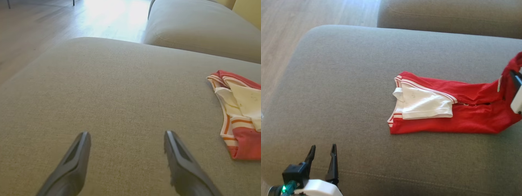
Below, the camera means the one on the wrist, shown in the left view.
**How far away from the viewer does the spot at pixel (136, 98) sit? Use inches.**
Roughly 11.5 inches.

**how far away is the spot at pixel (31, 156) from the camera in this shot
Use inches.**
Around 7.8 inches.

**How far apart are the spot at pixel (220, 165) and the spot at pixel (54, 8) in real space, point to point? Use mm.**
roughly 2392 millimeters

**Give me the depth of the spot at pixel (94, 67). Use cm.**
Roughly 36.1 centimeters.

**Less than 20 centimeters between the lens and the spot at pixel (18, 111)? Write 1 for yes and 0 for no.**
0

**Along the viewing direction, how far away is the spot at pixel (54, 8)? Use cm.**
Estimated at 215.3 centimeters.

